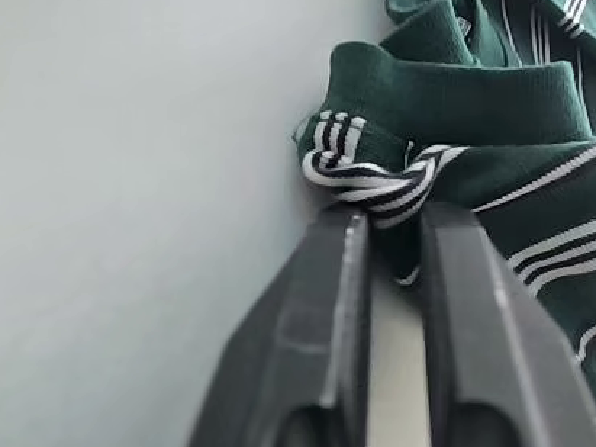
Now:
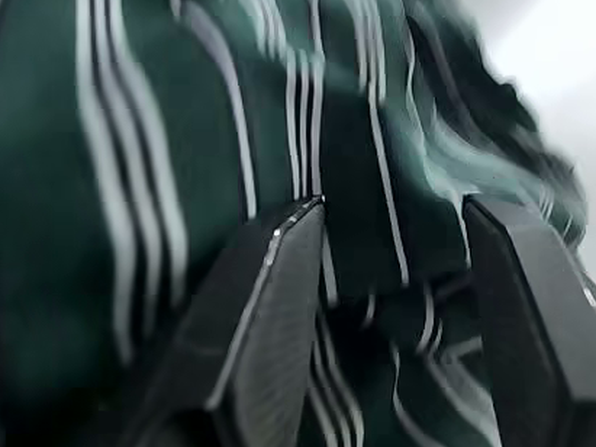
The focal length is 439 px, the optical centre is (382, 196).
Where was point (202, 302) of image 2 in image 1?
on the gripper
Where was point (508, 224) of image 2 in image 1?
on the gripper
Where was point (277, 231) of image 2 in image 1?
on the gripper
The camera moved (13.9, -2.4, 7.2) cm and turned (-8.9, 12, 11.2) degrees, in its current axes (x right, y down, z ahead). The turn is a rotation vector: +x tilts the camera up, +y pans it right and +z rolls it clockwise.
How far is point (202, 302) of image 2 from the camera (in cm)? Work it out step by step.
Same point in image 1: it moves with the camera, so can't triangulate
Estimated depth ≈ 6.2 cm
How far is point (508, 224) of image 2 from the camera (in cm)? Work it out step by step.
Same point in image 1: it moves with the camera, so can't triangulate
Estimated depth ≈ 7.5 cm
